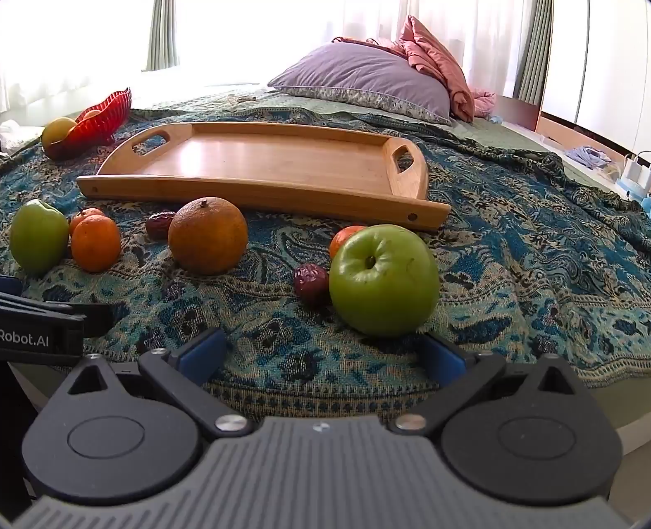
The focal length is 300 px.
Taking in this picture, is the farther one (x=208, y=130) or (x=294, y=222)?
(x=208, y=130)

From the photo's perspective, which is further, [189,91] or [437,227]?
[189,91]

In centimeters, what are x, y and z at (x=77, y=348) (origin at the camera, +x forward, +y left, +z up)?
(7.7, 8.4, -2.9)

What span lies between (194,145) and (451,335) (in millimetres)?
406

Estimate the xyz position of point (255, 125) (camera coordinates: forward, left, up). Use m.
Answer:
(0.440, 0.109, 0.218)

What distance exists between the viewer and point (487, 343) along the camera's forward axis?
5.67 inches

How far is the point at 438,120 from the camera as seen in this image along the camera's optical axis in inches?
32.42

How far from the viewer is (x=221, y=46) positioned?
1.41m

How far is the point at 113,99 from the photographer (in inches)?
15.31

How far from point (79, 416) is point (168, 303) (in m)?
0.12

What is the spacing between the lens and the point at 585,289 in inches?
7.82

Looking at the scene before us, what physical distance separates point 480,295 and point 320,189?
143 mm

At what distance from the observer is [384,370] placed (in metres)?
0.14

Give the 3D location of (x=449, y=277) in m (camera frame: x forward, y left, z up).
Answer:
(0.203, -0.086, -0.009)

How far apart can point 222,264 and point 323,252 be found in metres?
0.07

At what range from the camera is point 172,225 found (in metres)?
0.17

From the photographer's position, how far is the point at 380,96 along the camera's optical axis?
2.894ft

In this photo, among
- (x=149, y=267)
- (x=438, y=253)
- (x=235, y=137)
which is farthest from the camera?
(x=235, y=137)

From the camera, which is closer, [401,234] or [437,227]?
[401,234]

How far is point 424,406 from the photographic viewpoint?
6.2 cm

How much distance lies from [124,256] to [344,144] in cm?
34.0

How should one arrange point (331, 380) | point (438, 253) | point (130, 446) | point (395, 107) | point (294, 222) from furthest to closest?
point (395, 107), point (294, 222), point (438, 253), point (331, 380), point (130, 446)

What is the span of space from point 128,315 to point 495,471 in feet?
0.59
